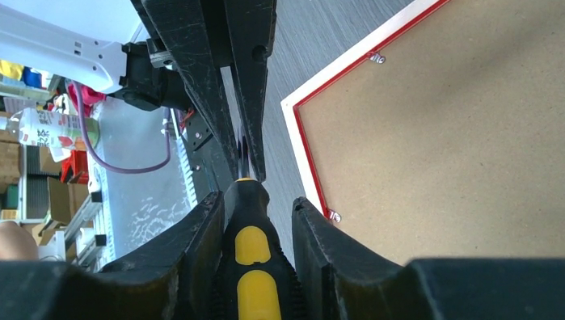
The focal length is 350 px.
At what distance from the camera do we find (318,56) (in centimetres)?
42.1

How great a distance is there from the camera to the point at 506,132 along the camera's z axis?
27.3 centimetres

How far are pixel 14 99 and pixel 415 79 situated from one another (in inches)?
146.61

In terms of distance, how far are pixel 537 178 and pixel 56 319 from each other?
30.3cm

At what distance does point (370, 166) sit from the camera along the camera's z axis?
350 millimetres

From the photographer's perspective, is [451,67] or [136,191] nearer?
[451,67]

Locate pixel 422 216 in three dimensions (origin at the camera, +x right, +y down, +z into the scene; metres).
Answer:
(0.122, 0.050, 0.311)

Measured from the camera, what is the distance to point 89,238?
866 mm

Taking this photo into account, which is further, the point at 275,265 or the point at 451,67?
the point at 451,67

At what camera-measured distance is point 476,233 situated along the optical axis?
0.921 ft

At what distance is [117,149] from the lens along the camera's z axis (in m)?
0.830

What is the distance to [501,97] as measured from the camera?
0.277 m

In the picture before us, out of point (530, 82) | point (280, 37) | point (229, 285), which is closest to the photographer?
point (229, 285)

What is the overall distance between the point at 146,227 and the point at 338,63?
50.6 cm

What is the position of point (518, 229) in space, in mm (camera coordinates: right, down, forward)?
(172, 51, 262)

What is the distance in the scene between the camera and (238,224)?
11.9 centimetres

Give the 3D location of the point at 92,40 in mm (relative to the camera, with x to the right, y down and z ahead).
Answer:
(-251, -159, 446)

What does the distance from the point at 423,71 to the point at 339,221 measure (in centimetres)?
16.7

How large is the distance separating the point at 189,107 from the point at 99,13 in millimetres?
366

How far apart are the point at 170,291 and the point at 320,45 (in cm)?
39.7

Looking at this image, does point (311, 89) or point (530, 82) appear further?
point (311, 89)

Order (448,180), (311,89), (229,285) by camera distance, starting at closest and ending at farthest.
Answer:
1. (229,285)
2. (448,180)
3. (311,89)

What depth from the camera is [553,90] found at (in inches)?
10.07
